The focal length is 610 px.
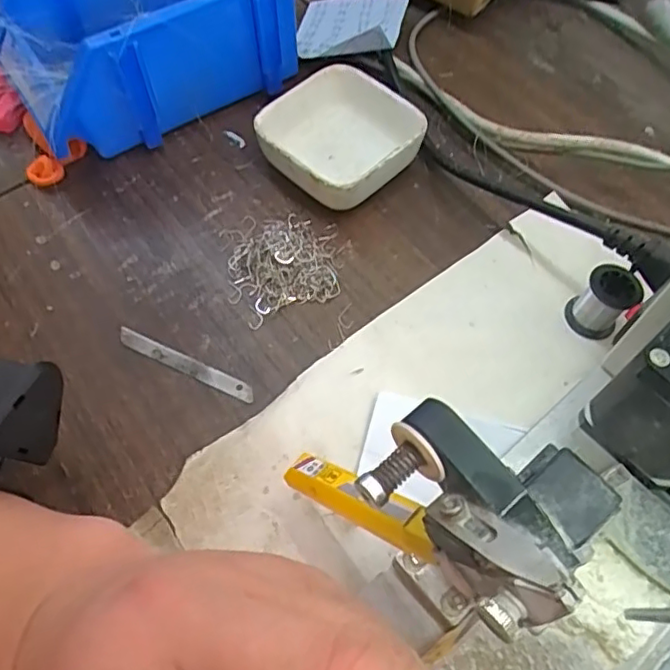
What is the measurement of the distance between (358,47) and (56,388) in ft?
1.033

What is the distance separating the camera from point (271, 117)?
0.378m

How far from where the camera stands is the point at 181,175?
0.384 m

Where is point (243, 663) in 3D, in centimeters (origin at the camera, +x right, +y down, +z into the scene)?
(-1.7, 6.0, 11.2)

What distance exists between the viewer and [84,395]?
0.311m

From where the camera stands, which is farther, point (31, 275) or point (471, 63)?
point (471, 63)

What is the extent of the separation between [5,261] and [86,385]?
0.309 ft

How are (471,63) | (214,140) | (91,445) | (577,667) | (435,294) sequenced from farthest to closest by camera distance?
(471,63)
(214,140)
(435,294)
(91,445)
(577,667)

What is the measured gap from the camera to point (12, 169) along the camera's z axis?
1.258 feet

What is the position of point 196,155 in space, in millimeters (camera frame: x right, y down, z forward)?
(-89, -115, 392)

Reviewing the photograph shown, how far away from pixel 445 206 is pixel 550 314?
94 millimetres

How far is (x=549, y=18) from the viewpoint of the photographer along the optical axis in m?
0.467

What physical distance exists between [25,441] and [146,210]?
18.1 cm

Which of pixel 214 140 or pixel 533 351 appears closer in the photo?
pixel 533 351

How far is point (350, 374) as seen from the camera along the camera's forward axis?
0.309 m

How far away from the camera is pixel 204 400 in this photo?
0.311 m

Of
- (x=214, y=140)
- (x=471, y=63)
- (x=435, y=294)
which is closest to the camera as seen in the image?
(x=435, y=294)

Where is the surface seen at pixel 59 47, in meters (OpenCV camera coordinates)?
(-0.181, -0.189, 0.401)

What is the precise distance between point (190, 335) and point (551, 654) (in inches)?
8.72

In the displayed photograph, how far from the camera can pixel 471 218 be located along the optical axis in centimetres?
37.0

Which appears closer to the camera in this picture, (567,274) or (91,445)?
(91,445)

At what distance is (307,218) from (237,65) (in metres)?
0.115

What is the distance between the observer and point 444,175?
38.8 centimetres
